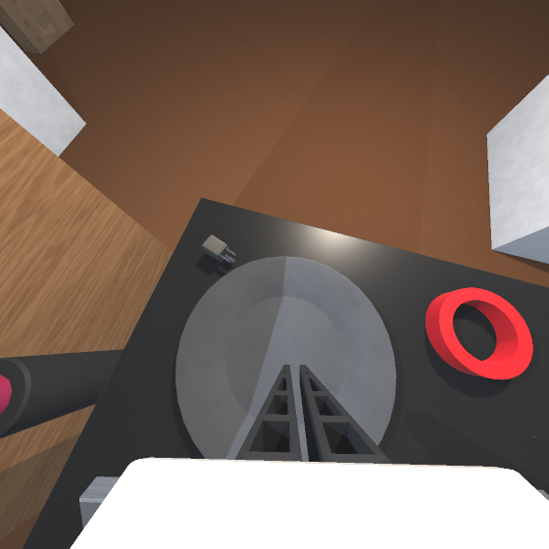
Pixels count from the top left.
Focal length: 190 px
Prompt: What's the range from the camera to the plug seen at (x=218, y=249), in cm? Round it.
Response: It's about 27 cm away.

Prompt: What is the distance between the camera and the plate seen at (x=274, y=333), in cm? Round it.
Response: 26 cm, roughly.

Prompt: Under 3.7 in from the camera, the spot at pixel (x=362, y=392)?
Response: no

